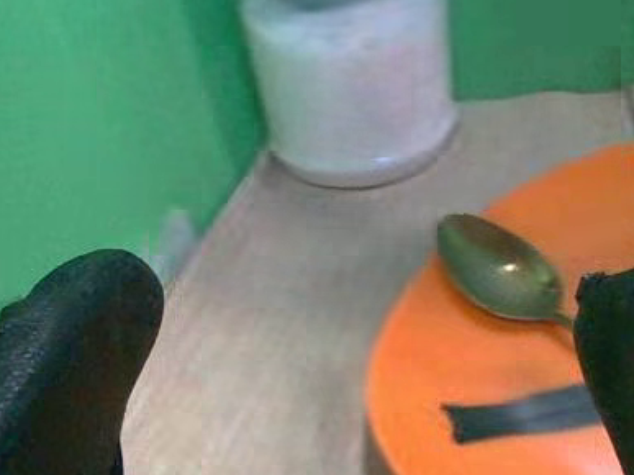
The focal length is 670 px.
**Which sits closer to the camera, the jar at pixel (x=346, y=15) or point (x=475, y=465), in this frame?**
point (x=475, y=465)

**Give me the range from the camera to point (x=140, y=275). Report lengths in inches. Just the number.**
3.8

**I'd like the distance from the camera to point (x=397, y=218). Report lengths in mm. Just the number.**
352

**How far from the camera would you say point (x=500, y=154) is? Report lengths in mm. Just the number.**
382

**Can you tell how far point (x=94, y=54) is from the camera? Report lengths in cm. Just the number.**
28.5

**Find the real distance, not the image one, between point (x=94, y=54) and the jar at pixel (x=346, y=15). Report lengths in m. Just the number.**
0.120

